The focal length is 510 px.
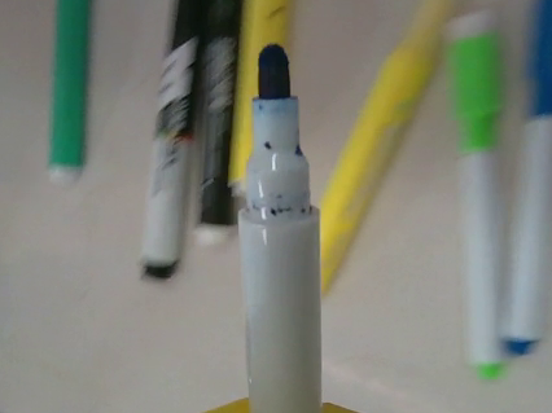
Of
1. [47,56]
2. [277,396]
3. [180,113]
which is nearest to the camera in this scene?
[277,396]

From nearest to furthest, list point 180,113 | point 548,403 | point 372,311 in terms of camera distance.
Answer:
point 548,403 → point 372,311 → point 180,113

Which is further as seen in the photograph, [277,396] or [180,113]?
[180,113]

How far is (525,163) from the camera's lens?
160mm

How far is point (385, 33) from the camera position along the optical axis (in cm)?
18.4

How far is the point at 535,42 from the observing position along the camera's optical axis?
5.94 inches

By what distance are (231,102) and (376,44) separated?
0.196 feet

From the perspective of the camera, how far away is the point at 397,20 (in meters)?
0.181

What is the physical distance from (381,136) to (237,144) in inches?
2.35

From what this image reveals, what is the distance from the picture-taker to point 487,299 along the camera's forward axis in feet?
0.542

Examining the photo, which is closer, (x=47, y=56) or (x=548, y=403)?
(x=548, y=403)

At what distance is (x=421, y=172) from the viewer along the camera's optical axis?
177mm

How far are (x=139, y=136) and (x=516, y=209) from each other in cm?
17.1

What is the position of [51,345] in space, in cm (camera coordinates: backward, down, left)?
(-29.2, 8.1, 13.1)

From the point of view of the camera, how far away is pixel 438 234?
17.4 centimetres

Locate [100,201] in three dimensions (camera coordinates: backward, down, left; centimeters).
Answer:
(-26.5, -0.2, 9.0)

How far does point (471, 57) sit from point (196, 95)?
113 millimetres

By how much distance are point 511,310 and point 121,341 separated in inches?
7.44

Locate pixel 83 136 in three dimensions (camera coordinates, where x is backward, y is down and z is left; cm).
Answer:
(-26.8, -3.6, 10.0)

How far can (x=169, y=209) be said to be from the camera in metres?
0.225

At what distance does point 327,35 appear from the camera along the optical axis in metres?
0.196

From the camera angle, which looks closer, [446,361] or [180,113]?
[446,361]

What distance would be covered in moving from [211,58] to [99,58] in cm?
8.6
